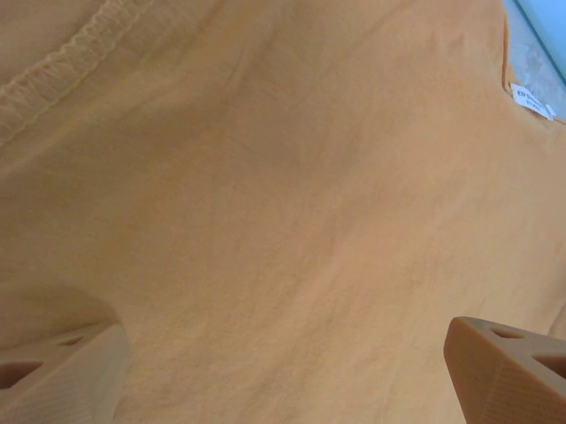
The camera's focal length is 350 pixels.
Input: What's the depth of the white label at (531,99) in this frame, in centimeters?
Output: 26 centimeters
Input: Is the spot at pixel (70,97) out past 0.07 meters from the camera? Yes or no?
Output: yes
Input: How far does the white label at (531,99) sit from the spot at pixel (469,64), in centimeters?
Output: 9 centimeters
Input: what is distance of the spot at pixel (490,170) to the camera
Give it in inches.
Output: 9 inches
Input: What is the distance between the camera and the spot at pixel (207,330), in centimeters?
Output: 11 centimeters
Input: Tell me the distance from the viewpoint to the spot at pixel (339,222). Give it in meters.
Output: 0.14 meters
